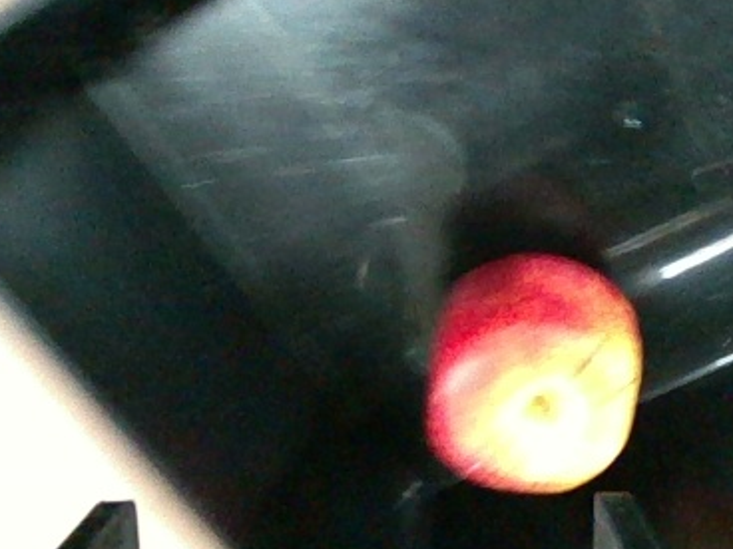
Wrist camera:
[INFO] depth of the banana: banana not found
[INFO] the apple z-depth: 230 millimetres
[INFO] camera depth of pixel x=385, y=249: 283 millimetres
